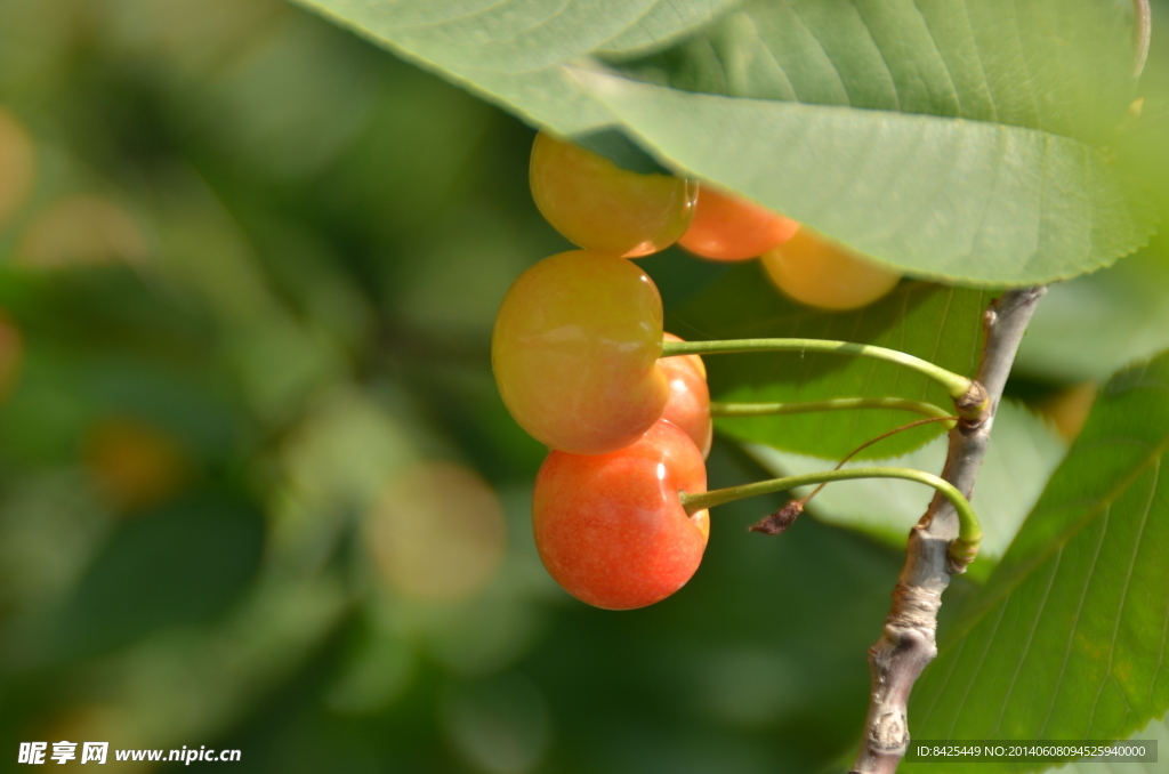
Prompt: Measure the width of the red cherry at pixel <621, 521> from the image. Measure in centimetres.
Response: ~2 centimeters

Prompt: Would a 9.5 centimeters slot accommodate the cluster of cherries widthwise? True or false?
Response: True

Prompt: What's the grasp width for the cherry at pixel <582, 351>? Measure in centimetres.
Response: ~2 centimeters

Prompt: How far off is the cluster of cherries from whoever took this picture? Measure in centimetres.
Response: ~11 centimeters

